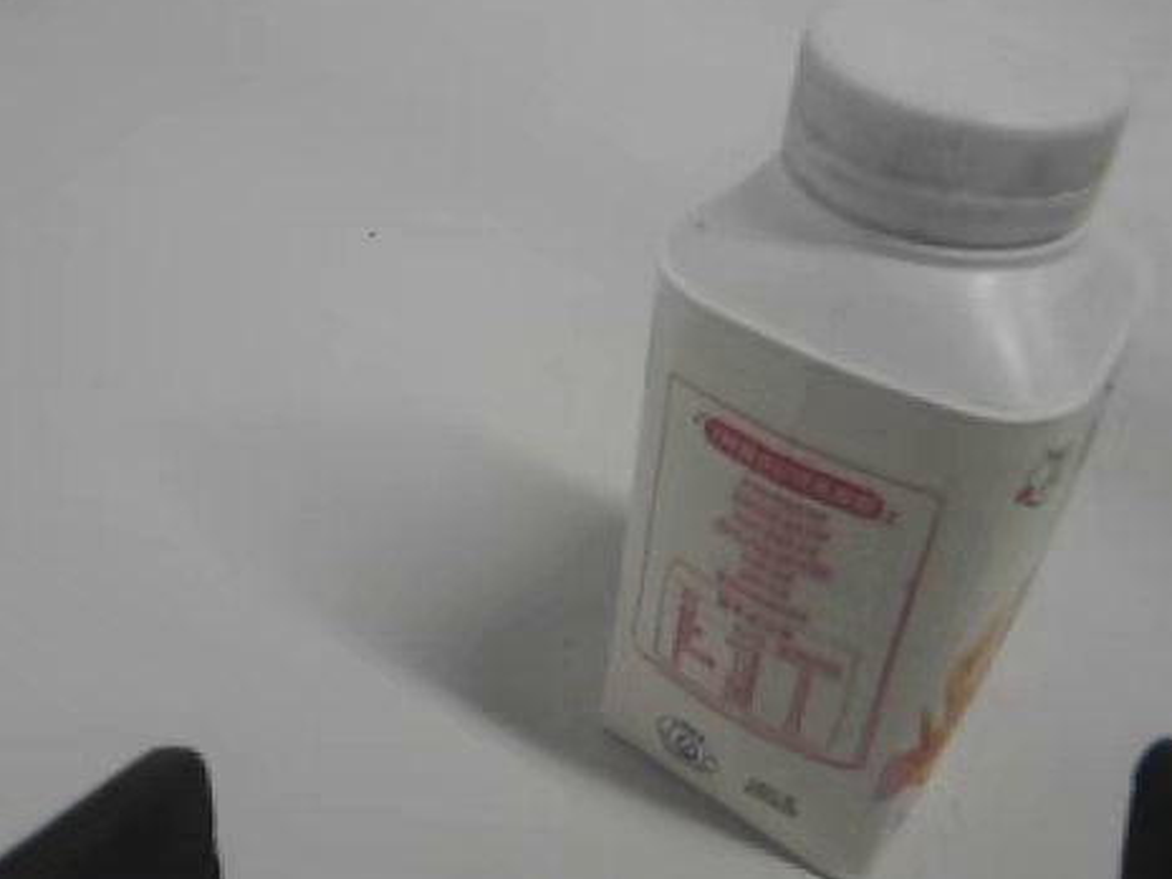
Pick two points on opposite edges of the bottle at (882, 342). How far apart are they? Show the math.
Real size ~ 12.2 cm
Opposite edges: (687, 779), (1025, 22)
Size in the image = sqrt((1025 - 687)**2 + (779 - 22)**2) = 829 px
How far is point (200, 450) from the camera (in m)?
0.25
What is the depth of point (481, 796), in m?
0.20
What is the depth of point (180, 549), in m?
0.23
